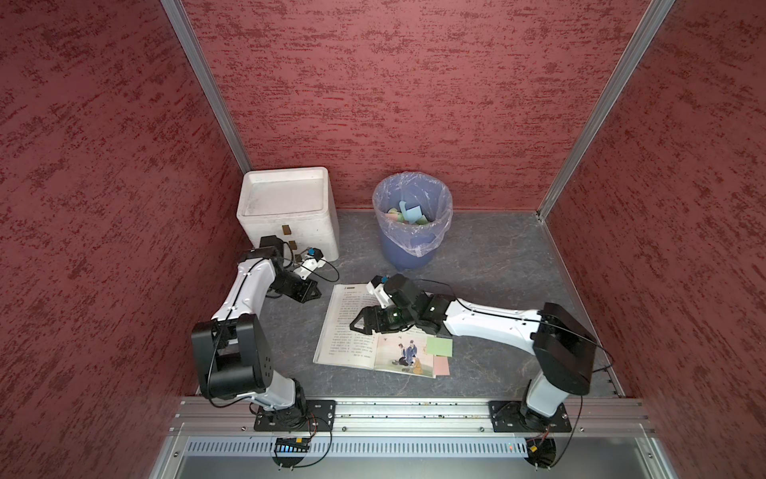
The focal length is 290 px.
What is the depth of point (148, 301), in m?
0.661
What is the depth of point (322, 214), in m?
0.887
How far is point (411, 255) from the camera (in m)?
0.893
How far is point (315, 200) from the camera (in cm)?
92.7
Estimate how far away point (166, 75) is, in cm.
71.5
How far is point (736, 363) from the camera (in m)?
0.567
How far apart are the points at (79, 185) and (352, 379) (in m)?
0.731
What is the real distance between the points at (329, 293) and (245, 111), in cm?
65.6
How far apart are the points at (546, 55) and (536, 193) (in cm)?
53.9
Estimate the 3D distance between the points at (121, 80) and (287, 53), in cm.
38.5
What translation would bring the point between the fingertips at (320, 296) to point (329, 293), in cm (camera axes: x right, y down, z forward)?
-0.4, 1.7, 13.9
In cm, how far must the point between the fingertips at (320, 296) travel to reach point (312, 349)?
16.4
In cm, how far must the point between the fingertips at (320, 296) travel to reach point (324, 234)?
20.4
